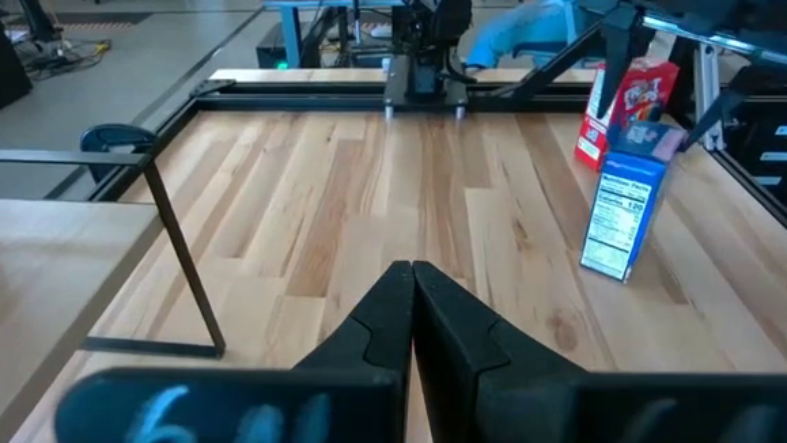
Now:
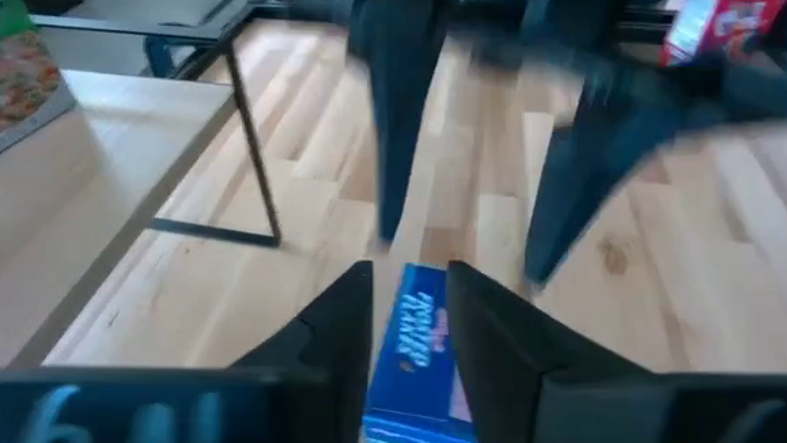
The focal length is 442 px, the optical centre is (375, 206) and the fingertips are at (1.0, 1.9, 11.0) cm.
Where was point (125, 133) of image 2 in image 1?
[39, 268]
